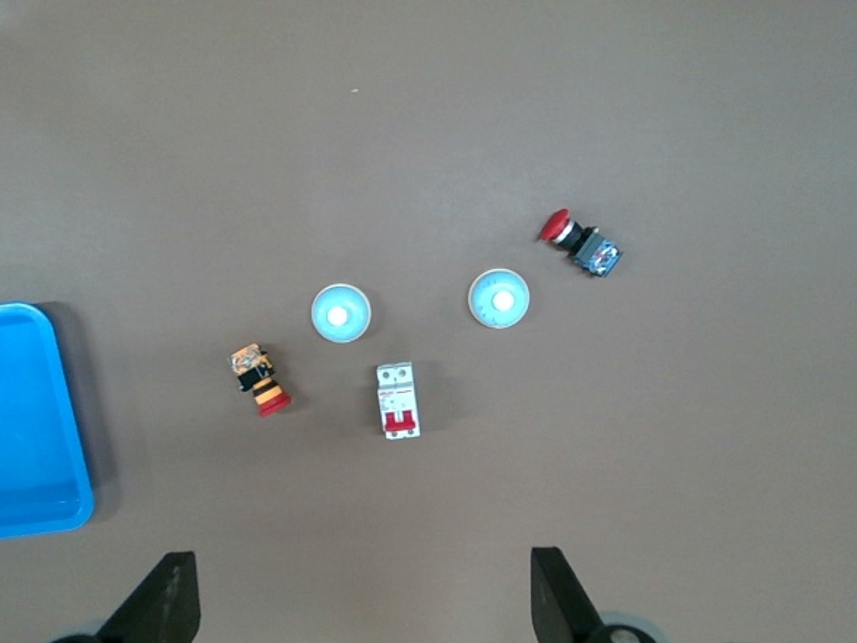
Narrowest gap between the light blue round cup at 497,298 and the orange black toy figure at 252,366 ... 0.216 m
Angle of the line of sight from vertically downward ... 7 degrees
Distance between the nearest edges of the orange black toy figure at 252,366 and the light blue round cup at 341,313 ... 0.064 m
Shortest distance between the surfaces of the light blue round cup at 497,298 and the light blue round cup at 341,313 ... 0.102 m
